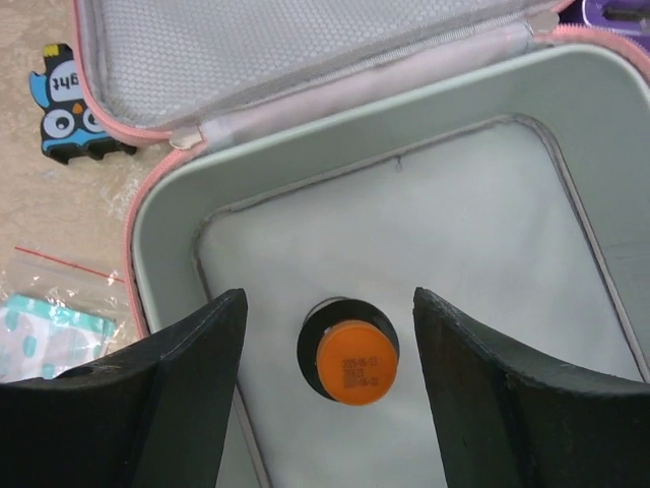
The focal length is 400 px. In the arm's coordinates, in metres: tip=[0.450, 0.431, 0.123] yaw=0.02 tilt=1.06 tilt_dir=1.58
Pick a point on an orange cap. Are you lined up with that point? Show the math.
Orange cap: at (355, 355)
Where the gripper would land if it went straight down: (326, 307)
Error right in the picture ~ 0.010 m
Error up in the picture ~ -0.020 m
Picture right, in the arm's axes = (cos(yaw), sin(yaw)) = (cos(0.02), sin(0.02)) = (1.000, 0.020)
Picture up, in the arm's axes = (-sin(yaw), cos(yaw)) = (-0.020, 1.000)
Move = error right * picture right + error up * picture up = 0.010 * (1.000, 0.020) + (-0.020) * (-0.020, 1.000) = (0.010, -0.020) m
New position = tip + move = (0.450, 0.431) + (0.010, -0.020) = (0.460, 0.411) m
Length of the move = sqrt(0.010**2 + (-0.020)**2) = 0.022 m
Lined up (within 0.02 m)? 0.022 >= 0.02, so no
